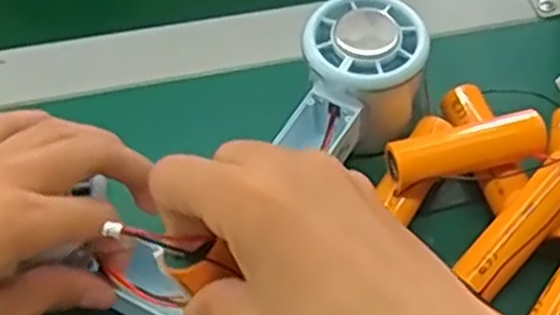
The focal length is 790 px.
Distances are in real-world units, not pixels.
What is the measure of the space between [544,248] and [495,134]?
0.06 metres

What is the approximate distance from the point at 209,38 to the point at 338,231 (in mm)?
262

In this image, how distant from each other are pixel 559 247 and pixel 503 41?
5.84 inches

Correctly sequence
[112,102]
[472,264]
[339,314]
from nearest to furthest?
[339,314] → [472,264] → [112,102]

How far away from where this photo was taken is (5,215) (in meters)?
0.26

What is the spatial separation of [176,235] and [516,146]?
17.1 centimetres

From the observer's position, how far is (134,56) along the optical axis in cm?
45.0

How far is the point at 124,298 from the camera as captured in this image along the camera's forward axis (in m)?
0.31

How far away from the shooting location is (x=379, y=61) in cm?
35.3

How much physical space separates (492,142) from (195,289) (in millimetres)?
154

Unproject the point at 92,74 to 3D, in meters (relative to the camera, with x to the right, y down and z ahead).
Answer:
(-0.103, -0.046, 0.448)

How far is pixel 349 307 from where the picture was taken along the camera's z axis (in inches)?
8.20

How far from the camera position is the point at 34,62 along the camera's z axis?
44.4cm

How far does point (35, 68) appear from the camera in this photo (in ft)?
1.45

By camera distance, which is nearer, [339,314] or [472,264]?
[339,314]

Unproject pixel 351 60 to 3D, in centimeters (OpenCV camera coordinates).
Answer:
(3.2, -4.4, 35.2)

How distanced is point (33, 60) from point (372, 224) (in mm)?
285

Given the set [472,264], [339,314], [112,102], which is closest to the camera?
[339,314]

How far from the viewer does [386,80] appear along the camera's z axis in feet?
1.15

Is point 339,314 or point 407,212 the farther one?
point 407,212

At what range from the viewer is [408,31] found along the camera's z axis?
0.36 meters

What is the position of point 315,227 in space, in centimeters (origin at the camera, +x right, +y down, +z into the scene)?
(1.0, 1.9, 21.2)

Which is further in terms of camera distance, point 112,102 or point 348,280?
point 112,102
